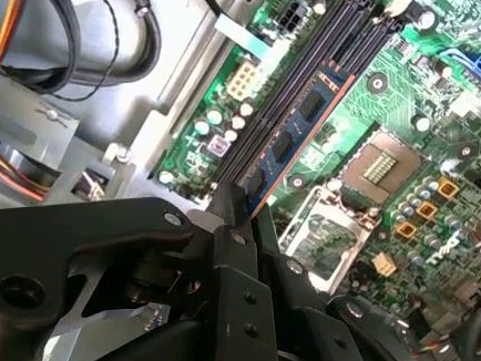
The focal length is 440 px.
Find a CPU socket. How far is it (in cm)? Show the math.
Position in the image: (374, 171)
Edge pixels: (360, 192), (401, 143)
Apparent size = √((401 − 360)² + (192 − 143)²) = 64 px
Actual size ≈ 3.9 cm
Depth = focal length × actual size / apparent size = 440 × 3.9 / 64 = 26.8 cm
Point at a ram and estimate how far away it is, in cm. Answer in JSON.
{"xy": [295, 136], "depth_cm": 14.6}
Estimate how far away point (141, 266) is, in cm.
10.8
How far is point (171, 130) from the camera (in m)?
0.277
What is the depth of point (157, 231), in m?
0.106
